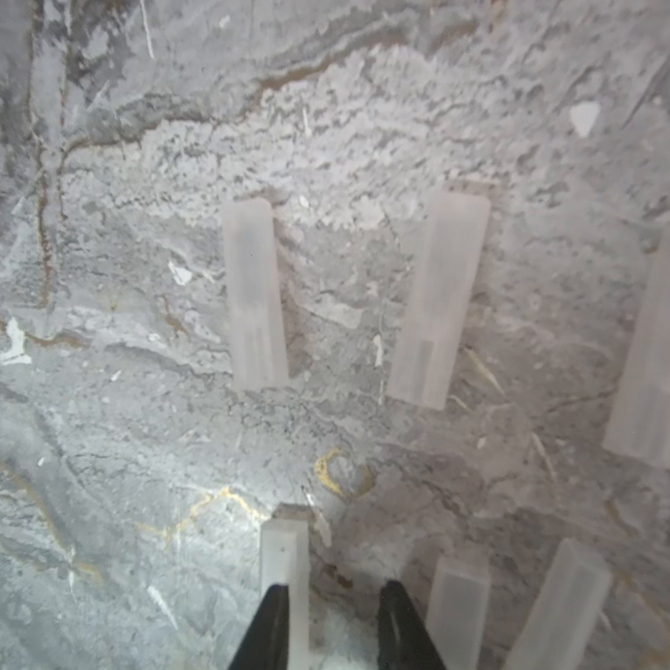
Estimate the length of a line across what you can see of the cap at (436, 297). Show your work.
Actual size ≈ 1.3 cm
Edges: (409, 291), (468, 304)
Size in pixels = √((468 - 409)² + (304 - 291)²) = 60 px
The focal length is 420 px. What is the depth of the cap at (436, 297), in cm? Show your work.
Distance = focal length × actual size / size in pixels = 420 × 1.3 / 60 = 9.1 cm
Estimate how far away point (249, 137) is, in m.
0.103
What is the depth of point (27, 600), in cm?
13.6
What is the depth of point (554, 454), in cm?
9.1
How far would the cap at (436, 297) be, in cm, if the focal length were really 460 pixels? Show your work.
Distance = focal length × actual size / size in pixels = 460 × 1.3 / 60 = 10.0 cm
